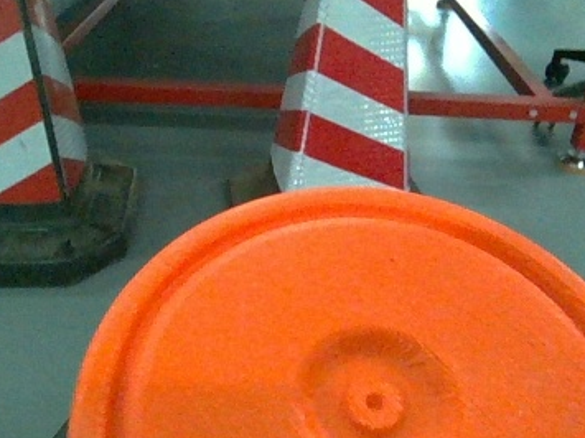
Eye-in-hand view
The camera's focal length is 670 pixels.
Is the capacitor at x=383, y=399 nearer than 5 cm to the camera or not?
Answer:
No
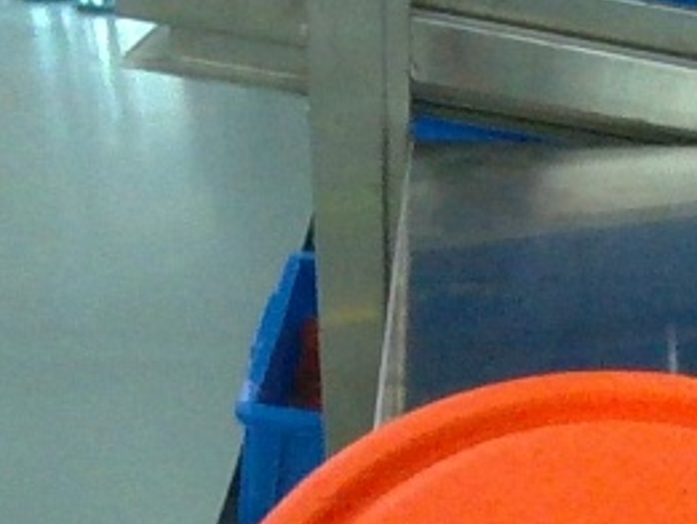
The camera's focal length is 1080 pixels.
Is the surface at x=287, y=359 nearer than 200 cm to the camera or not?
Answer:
Yes
